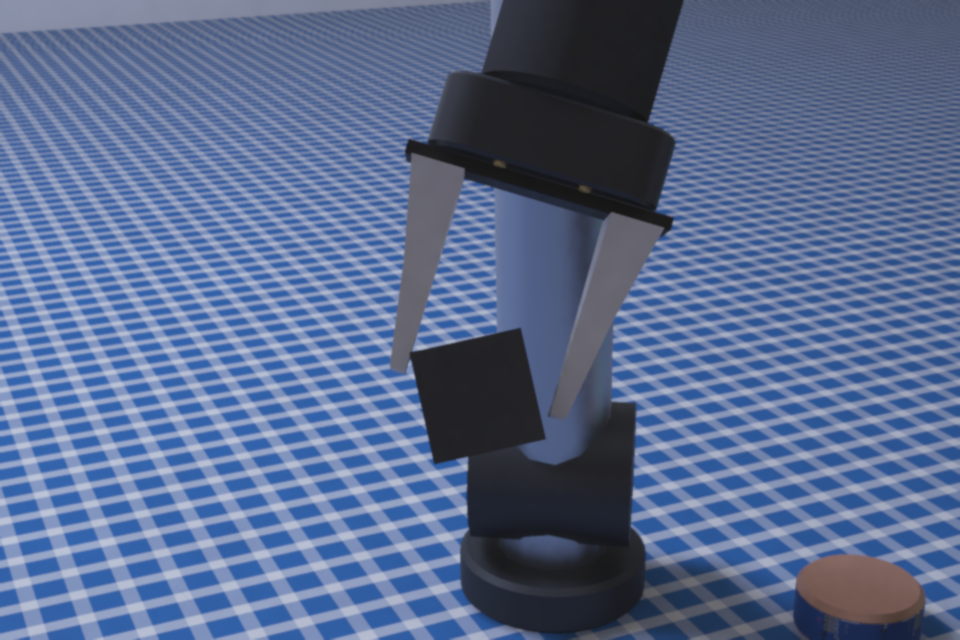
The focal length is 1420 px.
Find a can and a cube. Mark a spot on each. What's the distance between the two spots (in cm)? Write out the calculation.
Can: pixel (857, 600), depth ≈ 93.4 cm
Cube: pixel (477, 396), depth ≈ 53.3 cm
Difference in the image plane ≈ 29.5 cm
Depth difference = 93.4 - 53.3 = 40.1 cm
Total distance = sqrt(difference in the image plane^2 + depth difference^2) = sqrt(29.5^2 + 40.1^2) = 49.8 cm
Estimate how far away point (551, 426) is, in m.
0.923
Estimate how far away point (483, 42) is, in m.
3.192
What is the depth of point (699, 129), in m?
2.377
